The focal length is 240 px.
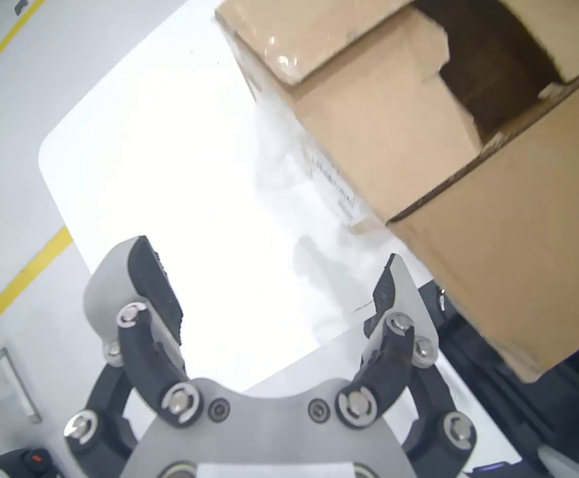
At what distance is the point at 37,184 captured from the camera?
43.60 inches

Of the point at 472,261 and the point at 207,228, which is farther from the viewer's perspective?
the point at 207,228

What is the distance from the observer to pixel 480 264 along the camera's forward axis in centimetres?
15.1

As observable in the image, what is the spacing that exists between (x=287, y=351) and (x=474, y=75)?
0.471 metres

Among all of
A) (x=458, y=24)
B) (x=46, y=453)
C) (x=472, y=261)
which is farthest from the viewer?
(x=46, y=453)

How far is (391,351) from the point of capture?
0.076 m

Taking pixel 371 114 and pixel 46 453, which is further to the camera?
pixel 46 453

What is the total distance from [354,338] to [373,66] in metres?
0.370

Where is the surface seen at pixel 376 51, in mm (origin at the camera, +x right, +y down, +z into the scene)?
(65, -140, 176)

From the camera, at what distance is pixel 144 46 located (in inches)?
14.74

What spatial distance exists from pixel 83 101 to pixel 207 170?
0.953 ft

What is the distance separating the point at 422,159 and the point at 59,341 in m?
1.708

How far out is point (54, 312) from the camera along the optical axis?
1085 millimetres

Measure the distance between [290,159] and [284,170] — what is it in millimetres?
19

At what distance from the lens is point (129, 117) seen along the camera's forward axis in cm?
37.5

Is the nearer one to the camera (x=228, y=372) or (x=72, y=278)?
(x=228, y=372)

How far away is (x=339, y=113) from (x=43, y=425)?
205.5 cm

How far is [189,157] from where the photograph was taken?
1.193 ft

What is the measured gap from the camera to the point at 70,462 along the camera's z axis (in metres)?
1.049

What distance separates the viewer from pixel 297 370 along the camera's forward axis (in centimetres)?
40.8

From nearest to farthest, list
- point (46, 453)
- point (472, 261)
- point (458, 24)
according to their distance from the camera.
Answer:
point (472, 261)
point (458, 24)
point (46, 453)

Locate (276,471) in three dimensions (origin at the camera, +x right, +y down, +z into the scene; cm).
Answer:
(-0.3, 5.0, 4.7)

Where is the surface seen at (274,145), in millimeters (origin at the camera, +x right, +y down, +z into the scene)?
(-22, -140, 351)
